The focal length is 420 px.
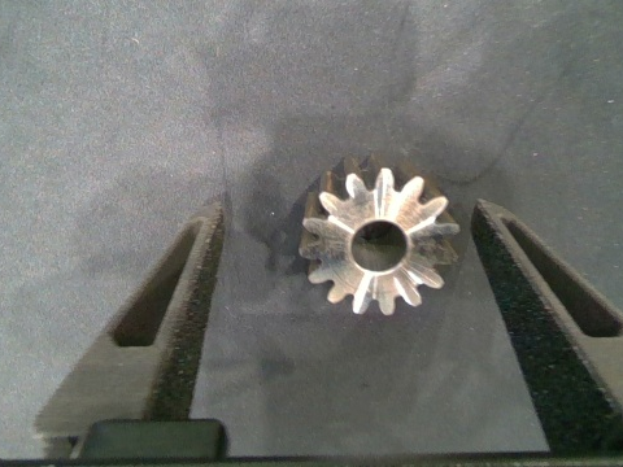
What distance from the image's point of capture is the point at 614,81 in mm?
117

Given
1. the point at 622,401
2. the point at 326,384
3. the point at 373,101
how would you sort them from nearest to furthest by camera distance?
the point at 622,401
the point at 373,101
the point at 326,384

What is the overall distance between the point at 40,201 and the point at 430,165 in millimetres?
125

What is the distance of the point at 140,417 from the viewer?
0.06 m

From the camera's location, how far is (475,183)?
0.422ft

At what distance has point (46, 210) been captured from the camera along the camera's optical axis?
139mm

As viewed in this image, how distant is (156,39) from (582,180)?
13.2 cm

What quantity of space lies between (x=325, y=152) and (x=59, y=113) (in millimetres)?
81

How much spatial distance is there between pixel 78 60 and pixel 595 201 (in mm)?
160

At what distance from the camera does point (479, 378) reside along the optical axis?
0.16 metres

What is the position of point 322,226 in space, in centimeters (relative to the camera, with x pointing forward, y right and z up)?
(11.1, 0.3, 0.2)

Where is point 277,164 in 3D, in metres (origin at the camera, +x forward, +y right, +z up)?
(0.129, -0.011, 0.021)

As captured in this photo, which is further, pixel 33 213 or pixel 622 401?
pixel 33 213

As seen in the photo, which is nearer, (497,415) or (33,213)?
(33,213)

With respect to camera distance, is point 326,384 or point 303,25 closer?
point 303,25

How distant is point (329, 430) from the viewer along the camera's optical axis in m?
0.17

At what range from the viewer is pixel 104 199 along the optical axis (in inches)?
5.35

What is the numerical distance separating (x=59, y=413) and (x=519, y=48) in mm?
133

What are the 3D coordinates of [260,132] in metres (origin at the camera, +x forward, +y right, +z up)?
(0.126, -0.015, 0.030)

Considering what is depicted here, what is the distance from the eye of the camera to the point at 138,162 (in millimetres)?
131

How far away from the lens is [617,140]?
12.3 centimetres

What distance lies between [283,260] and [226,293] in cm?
2.4

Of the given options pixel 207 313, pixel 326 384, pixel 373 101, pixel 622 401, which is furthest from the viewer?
pixel 326 384
